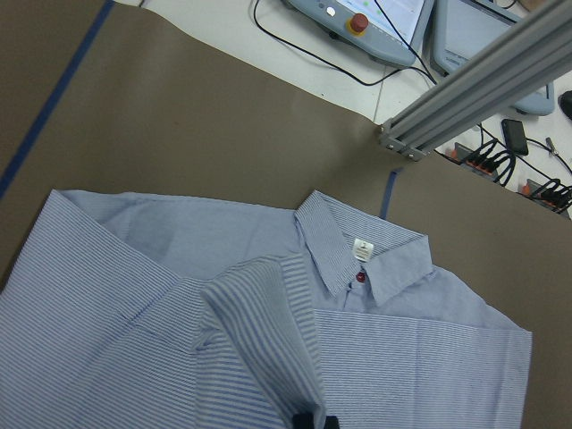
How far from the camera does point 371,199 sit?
0.531 m

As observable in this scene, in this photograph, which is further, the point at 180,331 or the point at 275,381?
the point at 180,331

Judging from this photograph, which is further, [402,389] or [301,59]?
[301,59]

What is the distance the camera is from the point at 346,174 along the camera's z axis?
20.75 inches

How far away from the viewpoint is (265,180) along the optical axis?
1.585ft

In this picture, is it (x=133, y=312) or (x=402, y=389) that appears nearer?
(x=133, y=312)

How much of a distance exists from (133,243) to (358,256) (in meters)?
0.258

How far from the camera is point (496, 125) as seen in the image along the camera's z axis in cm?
80.7

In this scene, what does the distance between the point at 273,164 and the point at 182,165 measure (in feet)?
0.345

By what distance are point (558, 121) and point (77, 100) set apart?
0.929m

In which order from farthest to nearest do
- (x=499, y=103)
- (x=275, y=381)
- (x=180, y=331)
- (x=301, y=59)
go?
(x=301, y=59)
(x=499, y=103)
(x=180, y=331)
(x=275, y=381)

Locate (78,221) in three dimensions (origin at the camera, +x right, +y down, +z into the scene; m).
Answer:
(-0.199, 0.004, 0.398)

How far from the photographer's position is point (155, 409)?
1.246ft

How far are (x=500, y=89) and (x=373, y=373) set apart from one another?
0.330m

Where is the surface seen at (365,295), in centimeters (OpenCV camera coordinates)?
(9.4, 9.3, 49.3)

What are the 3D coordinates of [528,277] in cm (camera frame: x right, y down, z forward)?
(35.0, 8.7, 59.9)

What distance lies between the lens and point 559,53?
14.13 inches

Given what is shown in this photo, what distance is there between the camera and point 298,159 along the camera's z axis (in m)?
0.507

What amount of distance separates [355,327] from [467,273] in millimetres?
192

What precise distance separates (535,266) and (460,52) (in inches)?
16.70

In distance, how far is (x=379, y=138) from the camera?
55.0 centimetres

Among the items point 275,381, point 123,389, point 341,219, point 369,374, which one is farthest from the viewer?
point 341,219

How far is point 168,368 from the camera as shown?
0.393 meters
